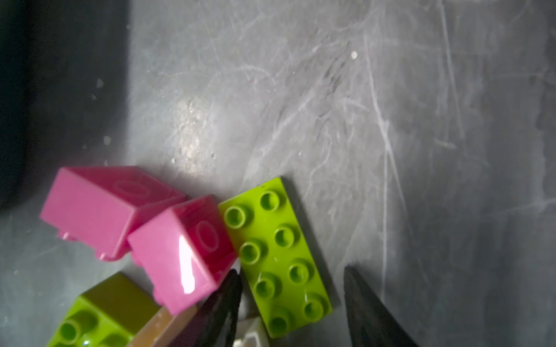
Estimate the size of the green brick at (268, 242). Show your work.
Physical size ≈ 6.2 cm
Edge pixels: (248, 191), (302, 325)
Apparent size = √((302 − 248)² + (325 − 191)²) = 144 px
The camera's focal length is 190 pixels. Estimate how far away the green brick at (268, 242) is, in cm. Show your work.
Depth = focal length × physical size / apparent size = 190 × 6.2 / 144 = 8.2 cm
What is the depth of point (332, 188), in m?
0.098
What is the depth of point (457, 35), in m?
0.095
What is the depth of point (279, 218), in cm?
8.9
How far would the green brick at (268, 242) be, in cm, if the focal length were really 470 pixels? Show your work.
Depth = focal length × physical size / apparent size = 470 × 6.2 / 144 = 20.2 cm
